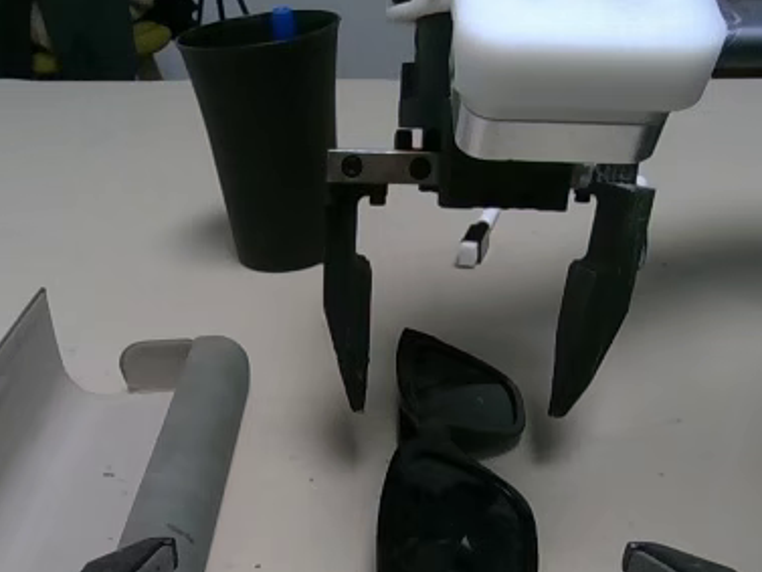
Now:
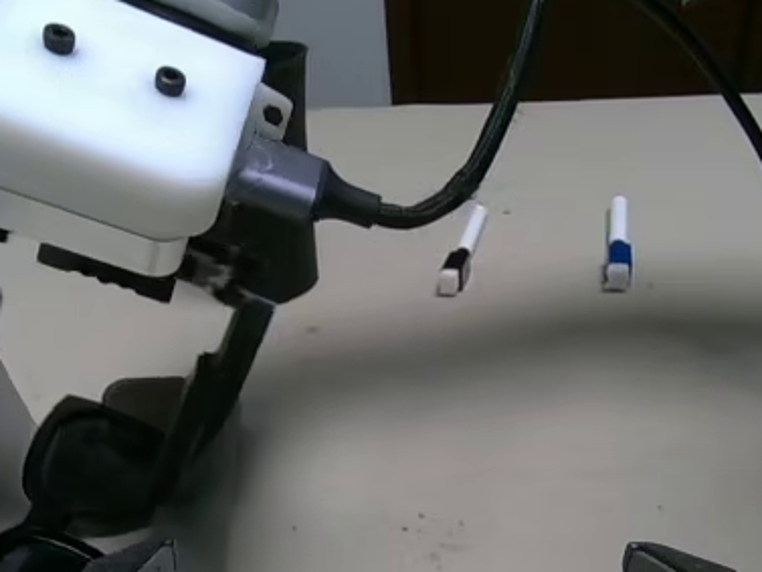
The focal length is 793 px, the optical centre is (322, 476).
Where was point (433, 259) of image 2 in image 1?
[455, 232]
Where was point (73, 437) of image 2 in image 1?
moved
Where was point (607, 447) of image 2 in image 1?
[611, 422]
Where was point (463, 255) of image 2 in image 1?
[483, 229]
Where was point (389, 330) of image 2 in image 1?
[408, 301]
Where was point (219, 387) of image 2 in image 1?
moved
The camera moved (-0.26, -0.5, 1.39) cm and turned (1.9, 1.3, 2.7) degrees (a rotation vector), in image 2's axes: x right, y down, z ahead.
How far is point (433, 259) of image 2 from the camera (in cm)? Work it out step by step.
In image 1: (455, 232)
Lens distortion: small
With the camera's turn undone = (455, 232) rotated by (-1.9, -1.3, -2.7) degrees = (425, 256)
Parallax in x = 425 - 433 = -8 px, too small to triangulate
Depth by eye ≈ 43.8 cm
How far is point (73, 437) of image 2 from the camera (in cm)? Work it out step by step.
In image 1: it moved, so can't triangulate
Depth by eye ≈ 28.9 cm
